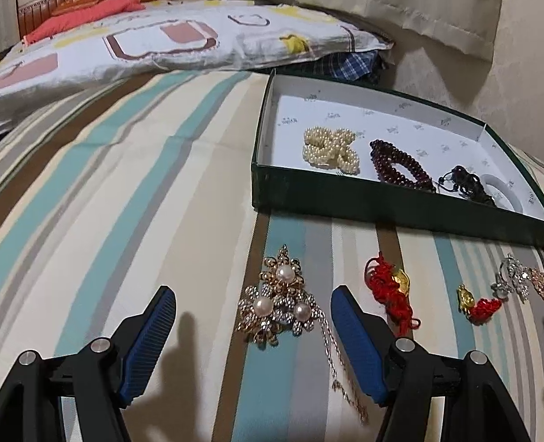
- Which one is deeper in the image, the surface at 367,65 or the surface at 107,83?
- the surface at 367,65
- Which one is deeper in the image, the surface at 412,51 or the surface at 340,297?
- the surface at 412,51
- Which one is deeper in the image, the surface at 64,55 or the surface at 115,369?
- the surface at 64,55
- Depth reading at the surface at 183,90, in mm? Roughly is fine.
- 317 millimetres
- What's the length of the vector from the surface at 107,83 to the surface at 64,55, in mm? Roughly is fine.
- 197 millimetres
